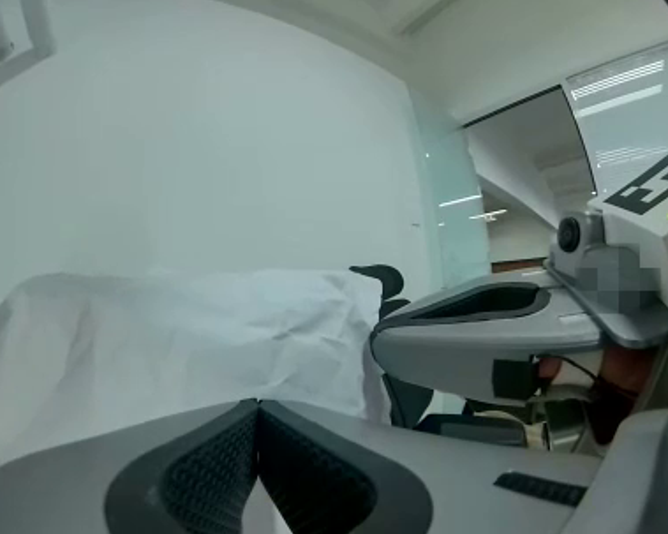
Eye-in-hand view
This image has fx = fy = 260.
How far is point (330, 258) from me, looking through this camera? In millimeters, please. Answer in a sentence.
Point (330, 258) lies at roughly 1195 mm from the camera.
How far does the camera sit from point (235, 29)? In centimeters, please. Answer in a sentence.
From the viewpoint of this photo, point (235, 29) is 102 cm away.
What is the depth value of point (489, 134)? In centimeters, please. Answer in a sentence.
Along the camera's viewing axis, point (489, 134) is 257 cm out.
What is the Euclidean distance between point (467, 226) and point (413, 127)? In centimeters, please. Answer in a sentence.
In the real scene, point (467, 226) and point (413, 127) are separated by 83 cm, point to point.
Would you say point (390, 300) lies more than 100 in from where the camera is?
no
